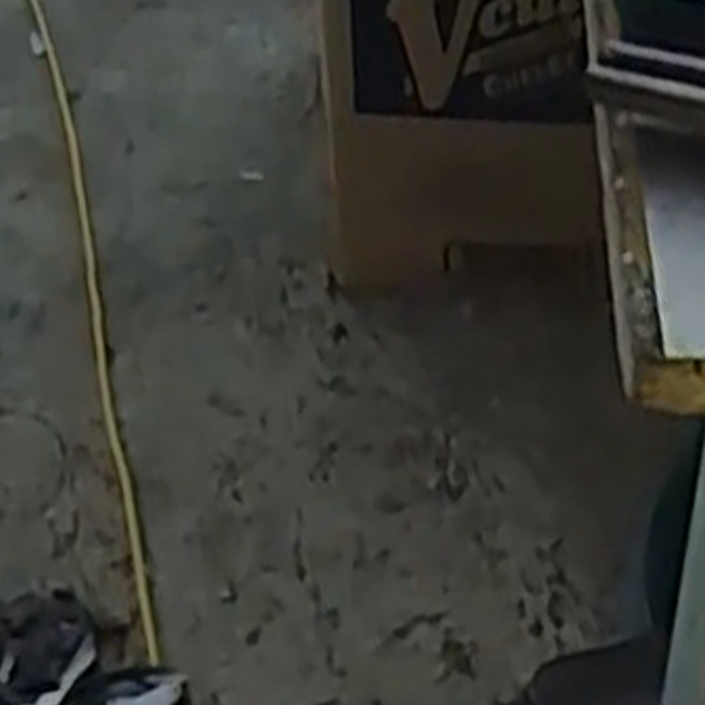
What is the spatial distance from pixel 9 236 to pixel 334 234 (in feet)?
1.058

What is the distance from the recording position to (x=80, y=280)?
144.0 cm

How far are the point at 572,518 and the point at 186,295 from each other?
0.410 meters

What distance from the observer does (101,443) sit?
1283 millimetres

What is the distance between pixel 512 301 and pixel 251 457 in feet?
0.878

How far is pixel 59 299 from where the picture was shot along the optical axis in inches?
55.72

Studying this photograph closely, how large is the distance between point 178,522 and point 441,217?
1.113ft

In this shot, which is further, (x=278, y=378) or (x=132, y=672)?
(x=278, y=378)

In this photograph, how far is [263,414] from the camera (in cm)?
127.1

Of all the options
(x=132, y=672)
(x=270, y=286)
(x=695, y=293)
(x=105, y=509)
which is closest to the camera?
(x=695, y=293)

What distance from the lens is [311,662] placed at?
1139mm

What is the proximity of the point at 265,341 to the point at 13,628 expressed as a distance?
341 millimetres

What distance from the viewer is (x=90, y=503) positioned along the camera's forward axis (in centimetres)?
124.3

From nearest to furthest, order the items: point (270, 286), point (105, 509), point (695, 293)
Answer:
point (695, 293) < point (105, 509) < point (270, 286)

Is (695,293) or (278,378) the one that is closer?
(695,293)

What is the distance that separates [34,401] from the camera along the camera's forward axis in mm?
1298

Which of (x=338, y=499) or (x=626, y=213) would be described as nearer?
(x=626, y=213)

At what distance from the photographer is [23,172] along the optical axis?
5.002 ft

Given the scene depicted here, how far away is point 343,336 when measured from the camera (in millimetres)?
1348

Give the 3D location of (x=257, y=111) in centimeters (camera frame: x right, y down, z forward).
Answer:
(-9.5, -24.1, 151.2)

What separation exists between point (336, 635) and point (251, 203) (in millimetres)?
474

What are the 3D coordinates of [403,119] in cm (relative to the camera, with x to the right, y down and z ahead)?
(4.2, -19.2, 124.6)

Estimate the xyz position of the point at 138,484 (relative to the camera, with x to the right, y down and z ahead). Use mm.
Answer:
(-173, 106, 1244)
